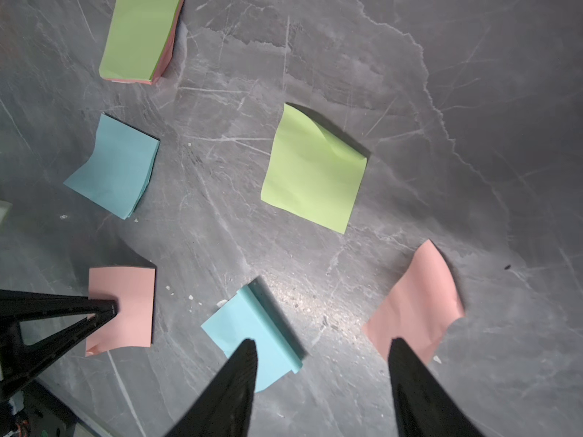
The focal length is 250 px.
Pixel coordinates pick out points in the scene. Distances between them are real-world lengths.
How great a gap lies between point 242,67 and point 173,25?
0.075 metres

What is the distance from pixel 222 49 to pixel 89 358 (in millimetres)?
338

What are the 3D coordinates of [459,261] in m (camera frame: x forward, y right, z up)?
(0.155, 0.114, -0.027)

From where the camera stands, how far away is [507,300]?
0.481ft

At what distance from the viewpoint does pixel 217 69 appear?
0.695 feet

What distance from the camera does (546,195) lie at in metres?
0.134

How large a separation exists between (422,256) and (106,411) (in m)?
0.368

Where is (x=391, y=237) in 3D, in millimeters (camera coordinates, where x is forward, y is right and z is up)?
(170, 73, -12)

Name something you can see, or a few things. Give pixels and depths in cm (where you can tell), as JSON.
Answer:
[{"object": "loose pink page", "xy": [417, 302], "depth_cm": 15.5}, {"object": "curled blue page", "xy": [253, 337]}]

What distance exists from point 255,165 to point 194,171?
63 millimetres

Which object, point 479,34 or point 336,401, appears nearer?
point 479,34

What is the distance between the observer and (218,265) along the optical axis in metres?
0.228

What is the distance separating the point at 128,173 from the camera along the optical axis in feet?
0.833

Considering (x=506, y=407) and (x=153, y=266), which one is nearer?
(x=506, y=407)

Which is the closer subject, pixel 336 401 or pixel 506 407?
pixel 506 407

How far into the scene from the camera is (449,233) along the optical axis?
0.156 metres

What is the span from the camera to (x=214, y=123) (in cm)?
21.8

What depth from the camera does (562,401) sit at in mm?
140
